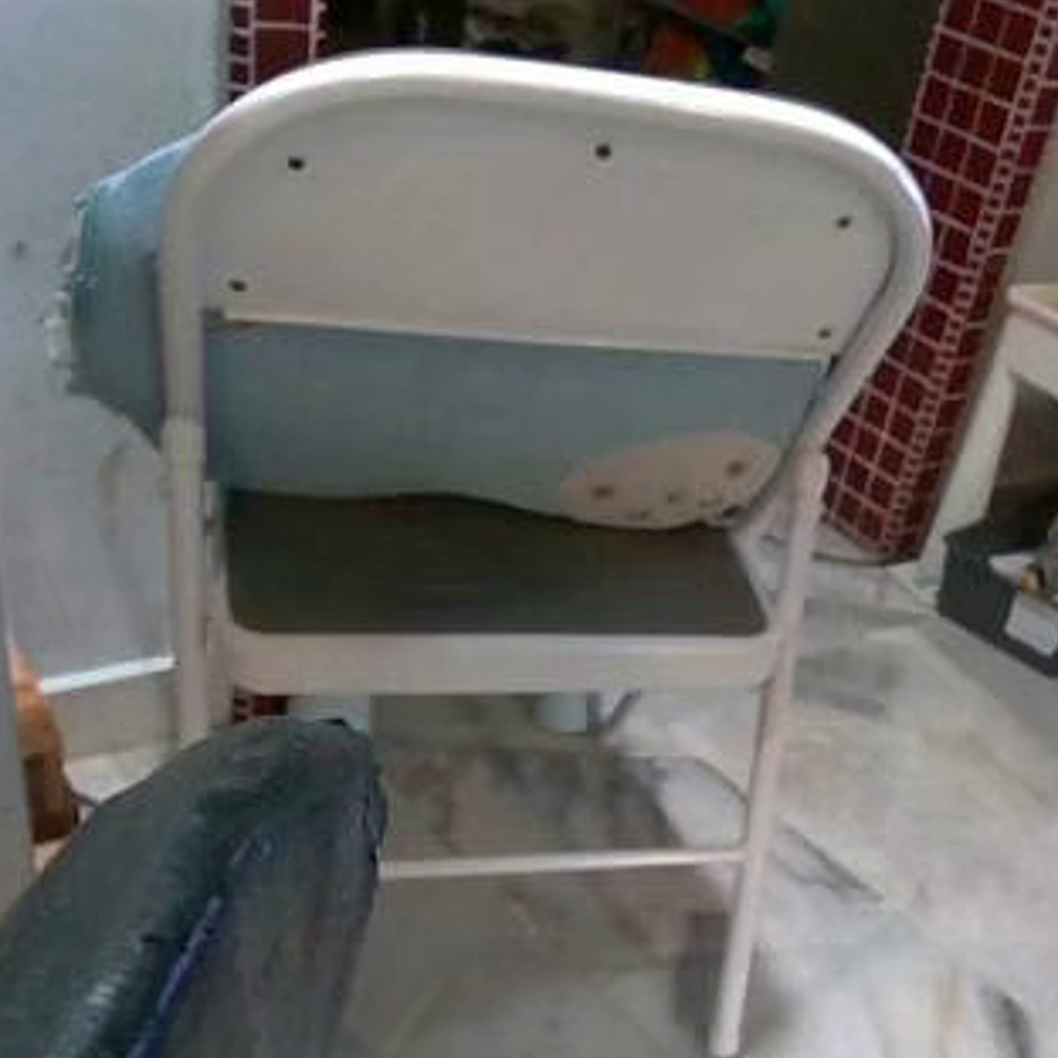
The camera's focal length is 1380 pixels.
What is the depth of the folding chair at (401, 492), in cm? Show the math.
True span ≈ 45.5 cm
Edges: (137, 428), (806, 591)
Span in the image = √((806 - 137)² + (591 - 428)²) = 689 px
Distance = focal length · true span / span in the image = 1380 · 45.5 / 689 = 91.1 cm
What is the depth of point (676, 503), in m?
0.995
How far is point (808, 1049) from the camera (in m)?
1.167
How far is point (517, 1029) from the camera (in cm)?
112.7
